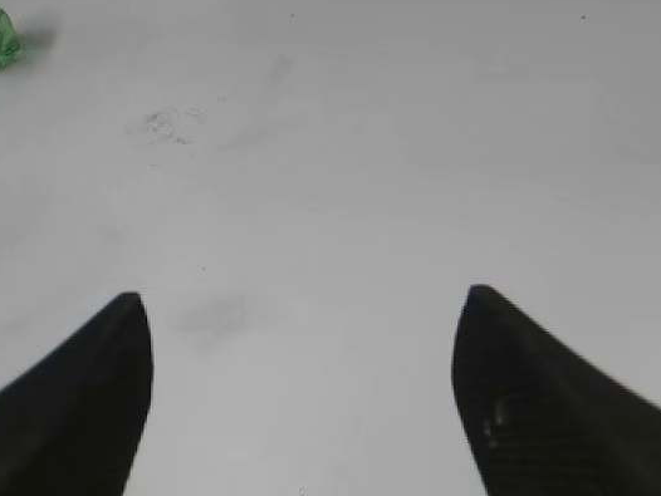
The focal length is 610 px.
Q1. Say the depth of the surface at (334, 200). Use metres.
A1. 0.416

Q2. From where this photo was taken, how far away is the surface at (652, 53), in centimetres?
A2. 45.0

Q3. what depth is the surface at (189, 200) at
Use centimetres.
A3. 43.3

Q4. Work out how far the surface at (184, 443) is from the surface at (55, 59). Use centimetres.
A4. 38.9

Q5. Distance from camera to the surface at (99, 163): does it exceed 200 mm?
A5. Yep.

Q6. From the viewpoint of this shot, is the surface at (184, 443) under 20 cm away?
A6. Nope.

